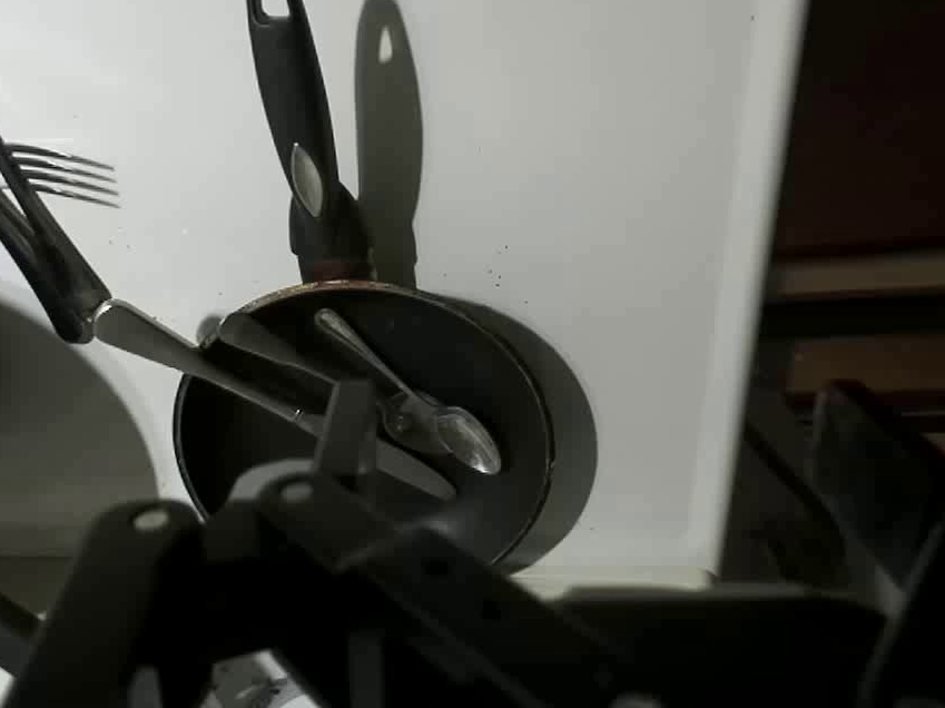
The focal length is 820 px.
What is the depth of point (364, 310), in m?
0.423
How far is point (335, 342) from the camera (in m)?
0.431
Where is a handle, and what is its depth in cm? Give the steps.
Position in the image: (327, 236)
Edges: (266, 112), (325, 96)
Span in the image = √((325 − 266)² + (112 − 96)²) = 61 px
Actual span ≈ 2.6 cm
Distance from the camera = focal length × actual span ÷ span in the image = 820 × 2.6 ÷ 61 = 35.0 cm
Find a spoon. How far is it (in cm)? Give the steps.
Position in the image: (441, 420)
Edges: (318, 327), (501, 464)
Span in the image = √((501 − 318)² + (464 − 327)²) = 229 px
Actual span ≈ 12.7 cm
Distance from the camera = focal length × actual span ÷ span in the image = 820 × 12.7 ÷ 229 = 45.5 cm
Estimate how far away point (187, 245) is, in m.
0.442
